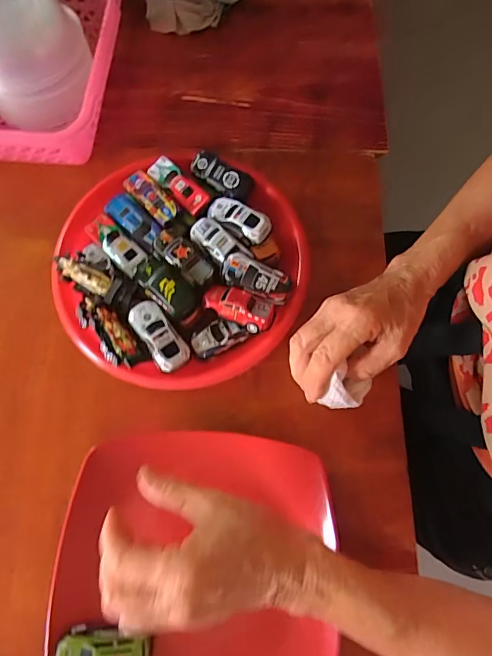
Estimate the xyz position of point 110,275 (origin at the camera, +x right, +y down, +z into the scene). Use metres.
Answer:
(-0.119, -0.047, 0.377)

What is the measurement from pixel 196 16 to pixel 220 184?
0.251 m

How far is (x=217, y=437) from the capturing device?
359 mm

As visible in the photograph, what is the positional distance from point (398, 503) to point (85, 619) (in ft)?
0.837

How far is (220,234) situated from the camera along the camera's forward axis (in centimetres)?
37.7

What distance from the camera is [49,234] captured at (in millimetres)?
422

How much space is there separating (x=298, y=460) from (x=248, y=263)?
0.167 meters

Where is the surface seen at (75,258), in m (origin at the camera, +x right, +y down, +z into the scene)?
(-0.152, -0.063, 0.383)

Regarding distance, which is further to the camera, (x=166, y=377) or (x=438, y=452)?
(x=438, y=452)

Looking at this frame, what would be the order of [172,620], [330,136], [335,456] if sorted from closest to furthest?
[172,620] < [335,456] < [330,136]

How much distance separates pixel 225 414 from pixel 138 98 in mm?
358

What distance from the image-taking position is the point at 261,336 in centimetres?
37.6

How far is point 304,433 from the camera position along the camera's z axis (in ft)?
1.245

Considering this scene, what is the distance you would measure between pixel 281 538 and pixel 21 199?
1.292ft

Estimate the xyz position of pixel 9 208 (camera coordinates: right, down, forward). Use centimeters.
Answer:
(-23.8, -12.2, 43.0)

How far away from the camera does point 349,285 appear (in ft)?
1.367

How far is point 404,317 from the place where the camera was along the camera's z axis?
32.4cm

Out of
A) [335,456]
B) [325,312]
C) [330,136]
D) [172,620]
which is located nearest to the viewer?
[172,620]

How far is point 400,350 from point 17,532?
33.8 centimetres

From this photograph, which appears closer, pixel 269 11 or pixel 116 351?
pixel 116 351

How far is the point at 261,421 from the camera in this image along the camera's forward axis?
0.384m

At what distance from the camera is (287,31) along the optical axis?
0.488m

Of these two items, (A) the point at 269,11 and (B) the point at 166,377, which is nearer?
(B) the point at 166,377
